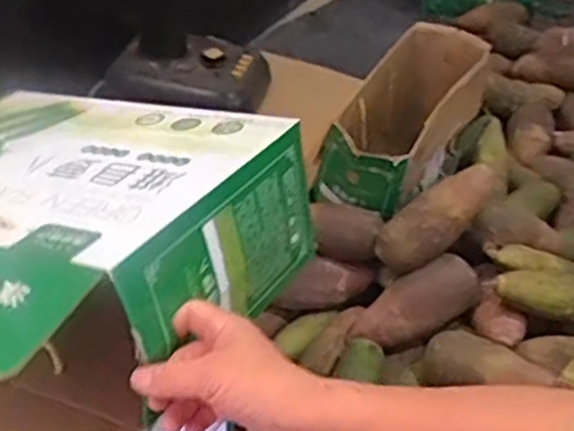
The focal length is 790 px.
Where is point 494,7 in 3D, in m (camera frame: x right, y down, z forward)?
(0.529, -0.530, 2.020)

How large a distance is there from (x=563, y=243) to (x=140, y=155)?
735 millimetres

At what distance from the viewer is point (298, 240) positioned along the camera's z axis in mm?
703

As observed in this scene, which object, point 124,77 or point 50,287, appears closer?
point 50,287

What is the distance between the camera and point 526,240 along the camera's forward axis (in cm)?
107.9

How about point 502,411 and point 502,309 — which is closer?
point 502,411

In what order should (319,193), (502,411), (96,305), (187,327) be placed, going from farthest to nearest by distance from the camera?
(319,193)
(96,305)
(187,327)
(502,411)

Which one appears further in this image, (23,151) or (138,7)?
(138,7)

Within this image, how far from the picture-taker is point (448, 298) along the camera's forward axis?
99.2 centimetres

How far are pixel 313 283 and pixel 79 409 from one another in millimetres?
518

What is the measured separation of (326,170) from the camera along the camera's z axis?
3.518 ft

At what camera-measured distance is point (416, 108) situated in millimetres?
1352

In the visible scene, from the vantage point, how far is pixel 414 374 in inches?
38.32

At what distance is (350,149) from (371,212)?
0.305 ft

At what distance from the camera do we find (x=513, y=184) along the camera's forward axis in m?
1.28

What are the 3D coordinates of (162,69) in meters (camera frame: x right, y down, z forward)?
(-0.197, -0.230, 1.236)

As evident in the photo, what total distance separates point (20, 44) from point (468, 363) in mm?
902

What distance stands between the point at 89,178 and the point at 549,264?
2.139 feet

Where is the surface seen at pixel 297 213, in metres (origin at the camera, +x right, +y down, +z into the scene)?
(0.009, -0.002, 0.698)

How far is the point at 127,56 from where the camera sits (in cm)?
128.0

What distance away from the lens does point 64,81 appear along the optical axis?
4.455 feet

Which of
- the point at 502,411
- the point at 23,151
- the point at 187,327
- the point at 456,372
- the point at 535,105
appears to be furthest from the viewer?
the point at 535,105

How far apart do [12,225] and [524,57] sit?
138.5cm
